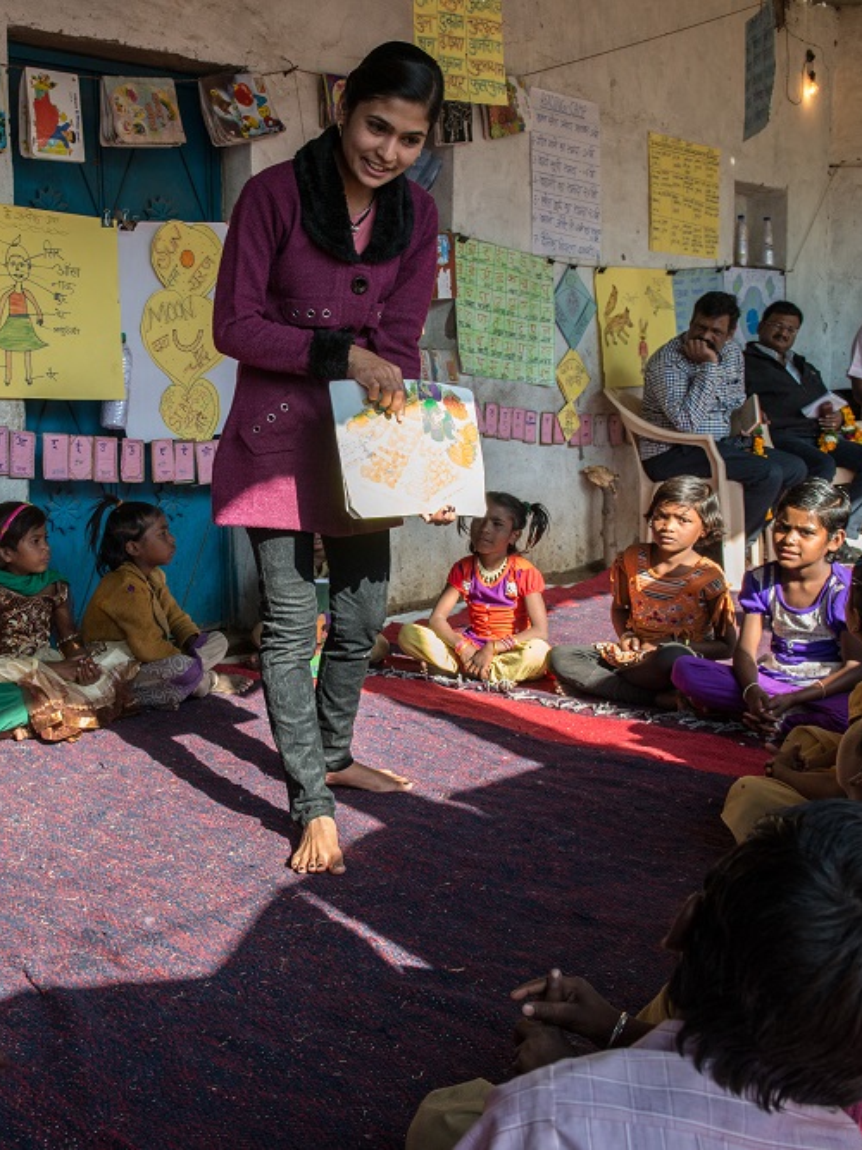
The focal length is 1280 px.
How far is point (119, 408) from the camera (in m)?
4.883
